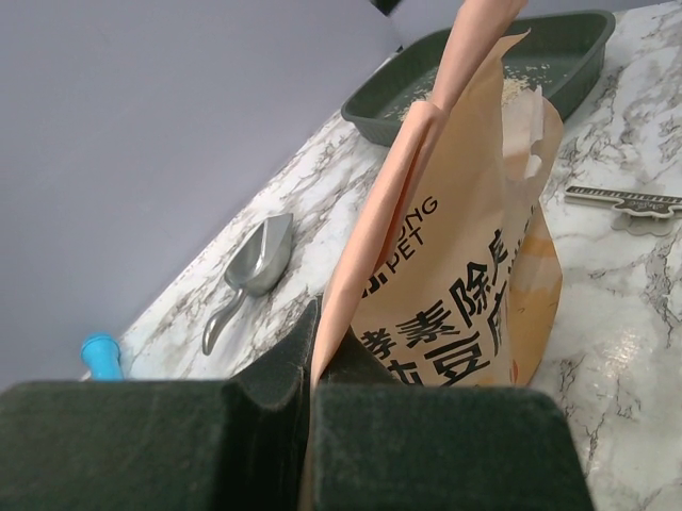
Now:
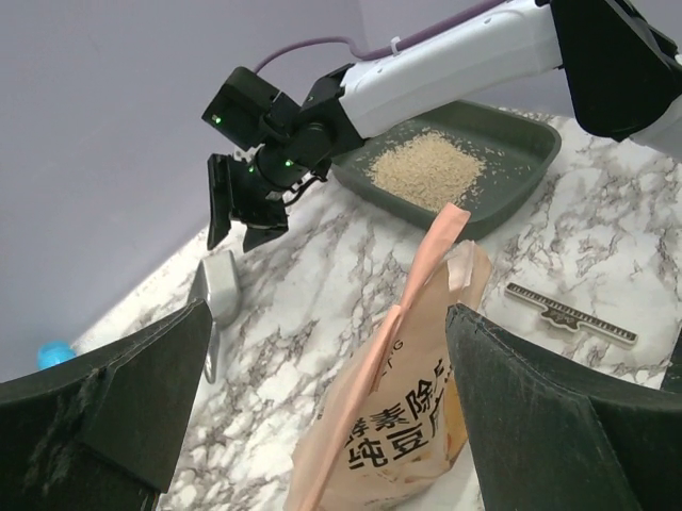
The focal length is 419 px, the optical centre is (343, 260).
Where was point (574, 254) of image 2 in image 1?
[655, 140]
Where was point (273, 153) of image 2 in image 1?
moved
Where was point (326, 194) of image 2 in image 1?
[355, 154]
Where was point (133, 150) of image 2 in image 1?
[154, 136]
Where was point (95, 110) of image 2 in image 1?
[111, 98]
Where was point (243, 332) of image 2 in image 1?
[271, 298]
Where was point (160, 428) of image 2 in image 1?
on the gripper
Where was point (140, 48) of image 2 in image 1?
[147, 33]
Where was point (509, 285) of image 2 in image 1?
[570, 189]
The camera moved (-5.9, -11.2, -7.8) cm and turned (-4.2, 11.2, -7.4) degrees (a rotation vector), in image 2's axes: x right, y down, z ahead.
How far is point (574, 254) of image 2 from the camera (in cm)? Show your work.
Match in image 1: (655, 140)
Lens distortion: small
Without the rotation = (655, 140) rotated by (4.2, -11.2, 7.4) degrees = (560, 155)
Parallax in y = 155 − 254 = -99 px
Pixels from centre = 155 − 260 = -105 px
Depth = (focal length × move down − pixels from centre × move ahead) / parallax = (419 × (-11.2) − (-105) × (-7.8)) / (-99) = (-4692.8 − 819) / (-99) = -5511.8 / (-99) = 55.7 cm
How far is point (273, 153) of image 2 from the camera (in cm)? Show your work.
Match in image 1: it moved, so can't triangulate
Depth ≈ 45.6 cm
